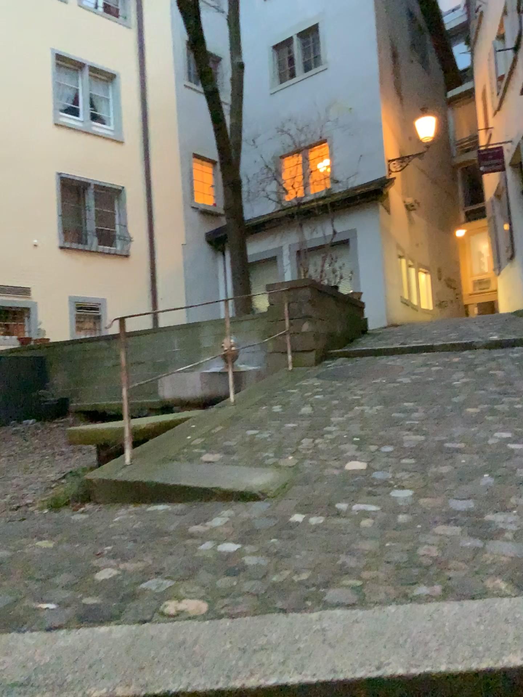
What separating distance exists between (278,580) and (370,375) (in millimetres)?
2994

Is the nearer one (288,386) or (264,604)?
(264,604)

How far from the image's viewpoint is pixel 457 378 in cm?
419

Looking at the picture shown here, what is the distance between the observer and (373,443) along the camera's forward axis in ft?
10.0

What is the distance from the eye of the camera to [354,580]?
1730mm

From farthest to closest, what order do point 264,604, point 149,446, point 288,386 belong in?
point 288,386 → point 149,446 → point 264,604

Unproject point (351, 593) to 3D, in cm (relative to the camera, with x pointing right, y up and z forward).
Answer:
(26, -72, 165)

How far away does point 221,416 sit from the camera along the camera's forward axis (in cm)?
395

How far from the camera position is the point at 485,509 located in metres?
2.15

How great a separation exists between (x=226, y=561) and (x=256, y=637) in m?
0.50

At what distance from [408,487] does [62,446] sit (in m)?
3.16

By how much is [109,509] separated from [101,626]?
112 cm

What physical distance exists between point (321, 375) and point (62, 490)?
8.01 feet

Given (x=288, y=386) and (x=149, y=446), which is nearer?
(x=149, y=446)

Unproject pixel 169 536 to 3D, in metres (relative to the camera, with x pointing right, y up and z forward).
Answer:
(-0.35, -0.75, 2.21)

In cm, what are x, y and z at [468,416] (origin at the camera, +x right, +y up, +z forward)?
(120, -43, 331)

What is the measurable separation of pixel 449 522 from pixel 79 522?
152cm

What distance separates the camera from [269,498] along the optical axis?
2.50 metres

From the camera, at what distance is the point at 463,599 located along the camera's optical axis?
1589 millimetres

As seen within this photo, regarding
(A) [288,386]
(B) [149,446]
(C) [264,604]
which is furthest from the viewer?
(A) [288,386]

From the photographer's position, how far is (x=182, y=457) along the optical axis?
3.16m

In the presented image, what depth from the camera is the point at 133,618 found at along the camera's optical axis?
62.6 inches
